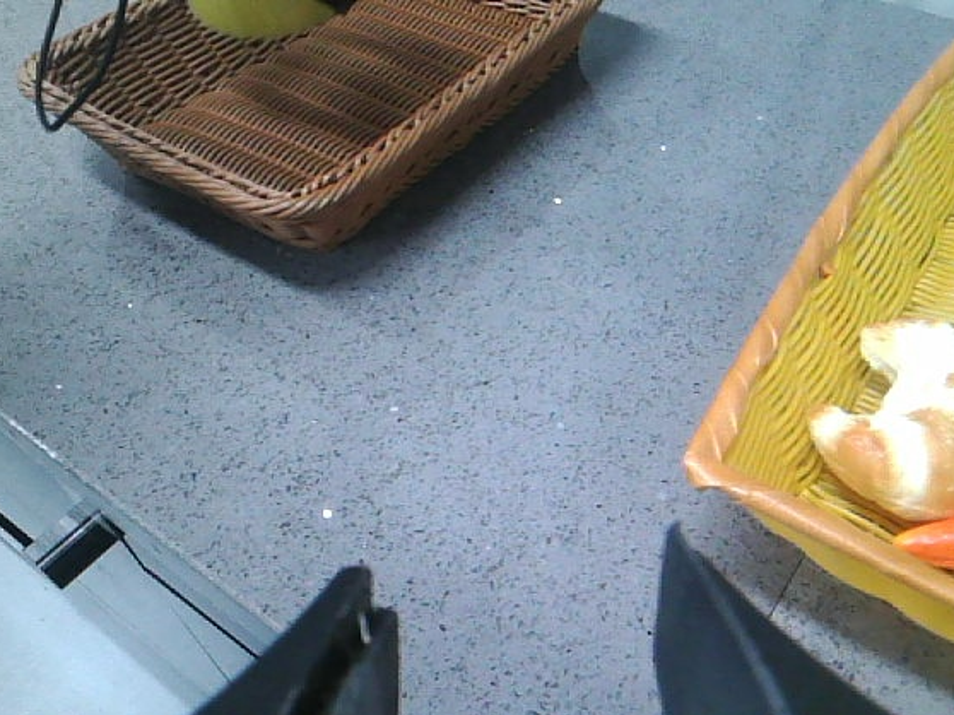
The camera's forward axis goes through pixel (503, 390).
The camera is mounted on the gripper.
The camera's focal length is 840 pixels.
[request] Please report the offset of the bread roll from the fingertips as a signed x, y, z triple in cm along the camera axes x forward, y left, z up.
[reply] [20.2, -16.0, 2.1]
